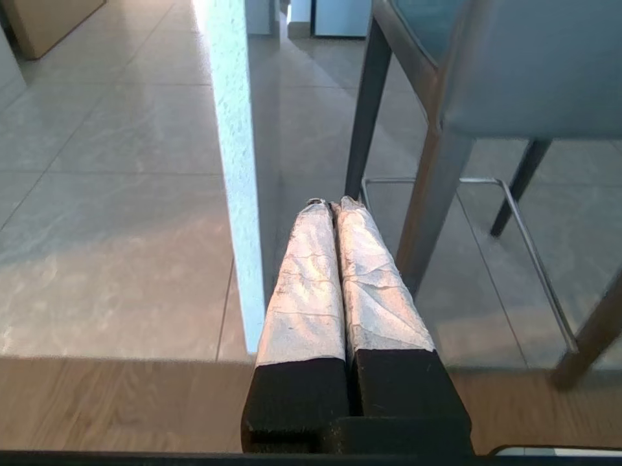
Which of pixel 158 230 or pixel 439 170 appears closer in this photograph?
pixel 439 170

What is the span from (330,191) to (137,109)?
2.722 ft

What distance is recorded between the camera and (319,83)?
1724mm

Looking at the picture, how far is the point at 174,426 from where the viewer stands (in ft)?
2.356

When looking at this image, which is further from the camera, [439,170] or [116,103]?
[116,103]

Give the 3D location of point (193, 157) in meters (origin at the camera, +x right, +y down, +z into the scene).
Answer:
(-0.371, -0.238, 1.310)

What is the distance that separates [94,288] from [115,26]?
179.9 cm

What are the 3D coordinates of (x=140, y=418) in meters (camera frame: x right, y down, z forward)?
(-0.302, 0.329, 0.724)

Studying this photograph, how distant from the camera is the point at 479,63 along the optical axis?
369 millimetres

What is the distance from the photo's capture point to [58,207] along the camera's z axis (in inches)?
43.73

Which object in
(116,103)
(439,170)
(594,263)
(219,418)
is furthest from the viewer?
(116,103)

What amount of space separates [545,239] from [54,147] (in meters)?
1.483

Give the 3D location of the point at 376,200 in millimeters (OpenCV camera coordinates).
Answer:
(184, -92, 1204)

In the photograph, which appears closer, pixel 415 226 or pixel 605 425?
pixel 415 226

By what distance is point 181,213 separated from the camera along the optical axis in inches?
44.07

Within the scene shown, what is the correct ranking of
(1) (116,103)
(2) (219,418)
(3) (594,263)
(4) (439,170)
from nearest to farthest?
(4) (439,170)
(2) (219,418)
(3) (594,263)
(1) (116,103)

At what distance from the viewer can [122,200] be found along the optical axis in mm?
1147

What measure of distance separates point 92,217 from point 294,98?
887 millimetres

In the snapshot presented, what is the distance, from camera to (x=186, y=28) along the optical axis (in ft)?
7.034

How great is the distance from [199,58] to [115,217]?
1078 mm

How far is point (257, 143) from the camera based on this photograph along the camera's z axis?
51.8 centimetres

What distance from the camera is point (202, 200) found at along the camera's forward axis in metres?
1.160

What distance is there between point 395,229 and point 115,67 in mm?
1445
